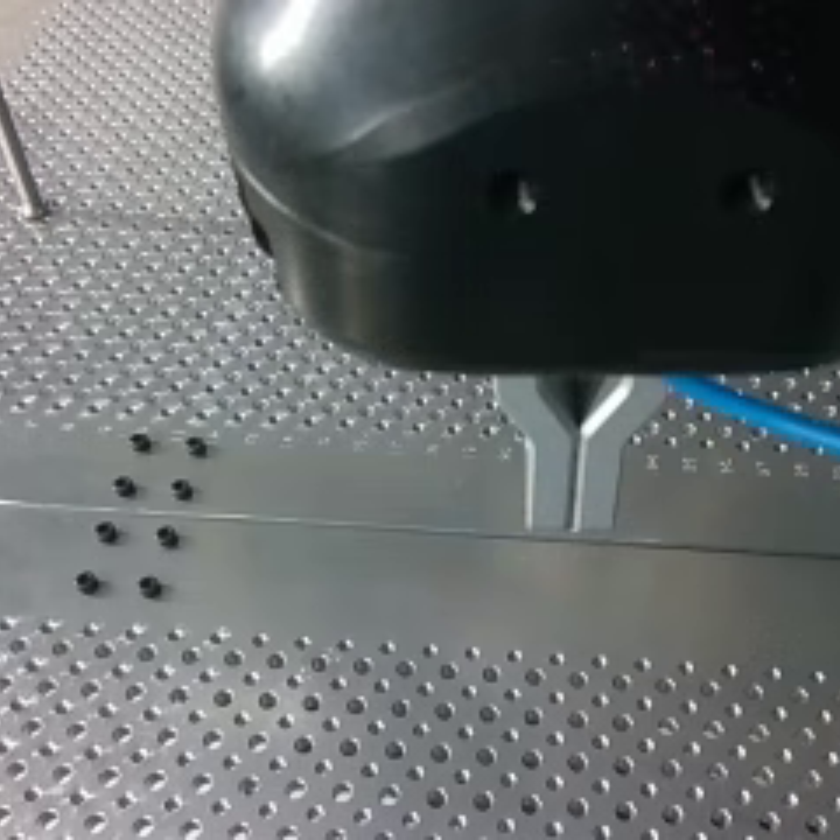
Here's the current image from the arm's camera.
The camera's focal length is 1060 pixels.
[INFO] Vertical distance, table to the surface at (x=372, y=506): 0.0cm
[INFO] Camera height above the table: 44.1cm
